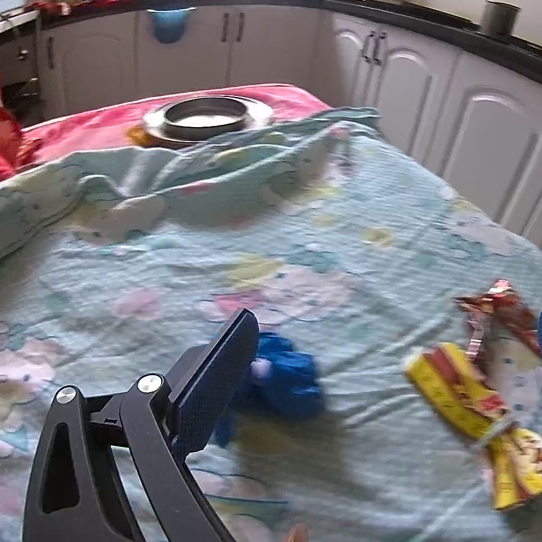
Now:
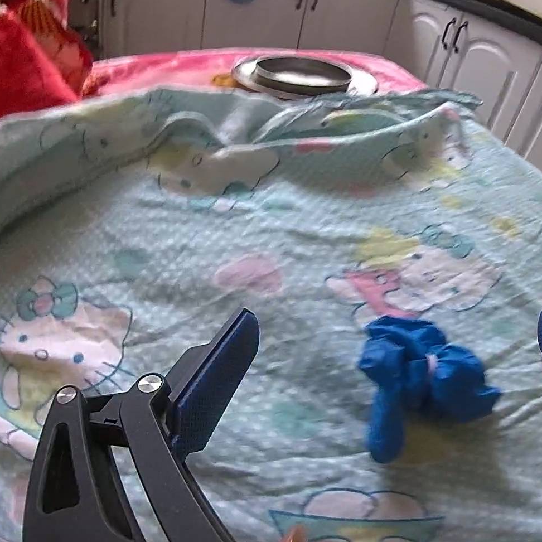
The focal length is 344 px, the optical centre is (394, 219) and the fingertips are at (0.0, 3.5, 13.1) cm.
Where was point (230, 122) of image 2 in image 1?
[129, 176]
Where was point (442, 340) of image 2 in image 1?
[287, 348]
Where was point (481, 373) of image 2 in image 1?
[315, 376]
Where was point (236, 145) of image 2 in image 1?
[135, 196]
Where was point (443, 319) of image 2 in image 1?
[297, 329]
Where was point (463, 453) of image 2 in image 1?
[305, 447]
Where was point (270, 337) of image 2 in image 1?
[150, 351]
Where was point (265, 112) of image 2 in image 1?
[160, 162]
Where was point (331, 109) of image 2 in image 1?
[220, 149]
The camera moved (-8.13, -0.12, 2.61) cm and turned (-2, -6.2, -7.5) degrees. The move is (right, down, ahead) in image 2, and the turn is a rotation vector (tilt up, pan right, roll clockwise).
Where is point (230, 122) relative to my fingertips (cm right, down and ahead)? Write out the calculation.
Same point in image 1: (129, 176)
Lens distortion: too large to triangulate
Estimated depth ≈ 25.8 cm
Right of the camera ≈ -13.8 cm
Down from the camera ≈ -8.2 cm
From the fingertips = (right, down, depth) - fingertips = (-13.8, -8.2, 25.8) - (0.0, 3.5, 13.1) = (-13.8, -11.7, 12.7) cm
Between the fingers? no
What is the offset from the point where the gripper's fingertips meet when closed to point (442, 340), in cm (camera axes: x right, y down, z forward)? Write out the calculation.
Same point in image 1: (287, 348)
Lens distortion: too large to triangulate
Estimated depth ≈ 17.1 cm
Right of the camera ≈ 2.5 cm
Down from the camera ≈ 6.3 cm
From the fingertips = (right, down, depth) - fingertips = (2.5, 6.3, 17.1) - (0.0, 3.5, 13.1) = (2.5, 2.8, 4.0) cm
Between the fingers? no
